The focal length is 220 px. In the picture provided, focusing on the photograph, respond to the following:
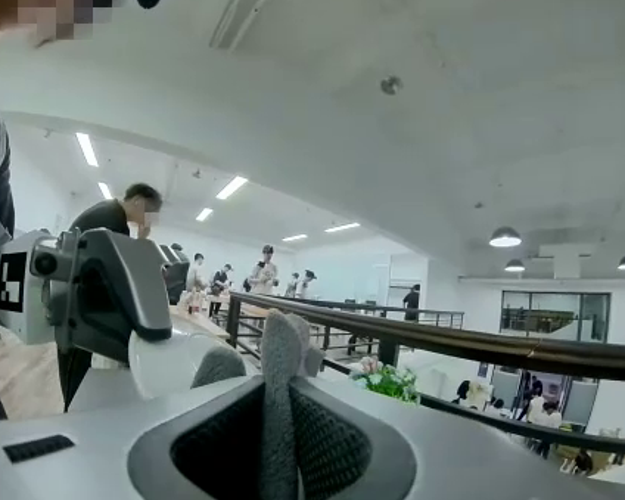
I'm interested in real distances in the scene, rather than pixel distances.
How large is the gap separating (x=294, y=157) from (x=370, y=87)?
133.8 cm

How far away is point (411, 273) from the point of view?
529.8 centimetres

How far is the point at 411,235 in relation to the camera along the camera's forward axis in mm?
3965

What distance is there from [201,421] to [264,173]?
242.9cm

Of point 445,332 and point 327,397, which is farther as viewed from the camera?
point 445,332

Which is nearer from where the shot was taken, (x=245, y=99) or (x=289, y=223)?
(x=245, y=99)

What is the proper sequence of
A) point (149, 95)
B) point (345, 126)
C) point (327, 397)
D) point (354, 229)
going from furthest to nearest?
point (354, 229), point (345, 126), point (149, 95), point (327, 397)

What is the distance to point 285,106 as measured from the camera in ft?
7.639

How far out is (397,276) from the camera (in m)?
5.462

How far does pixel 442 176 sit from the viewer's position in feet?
12.414

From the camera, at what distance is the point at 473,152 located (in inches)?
123.27

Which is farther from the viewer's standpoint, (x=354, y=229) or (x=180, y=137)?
(x=354, y=229)

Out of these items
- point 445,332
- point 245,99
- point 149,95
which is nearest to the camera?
point 445,332

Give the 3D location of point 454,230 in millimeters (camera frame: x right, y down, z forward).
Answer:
(3369, -494, 4968)

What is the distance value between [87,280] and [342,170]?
301.1 centimetres

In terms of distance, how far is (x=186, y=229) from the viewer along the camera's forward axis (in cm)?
600.6

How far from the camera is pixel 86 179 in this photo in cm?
422.0

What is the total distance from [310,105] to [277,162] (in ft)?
2.931

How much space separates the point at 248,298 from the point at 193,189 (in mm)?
5065

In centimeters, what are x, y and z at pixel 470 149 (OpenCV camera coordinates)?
(250.3, -158.8, 309.2)

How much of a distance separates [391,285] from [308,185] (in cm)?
381.9

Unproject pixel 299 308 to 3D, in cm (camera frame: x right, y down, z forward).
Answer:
(-6.3, 31.3, 115.5)

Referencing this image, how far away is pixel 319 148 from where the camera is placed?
2642 mm
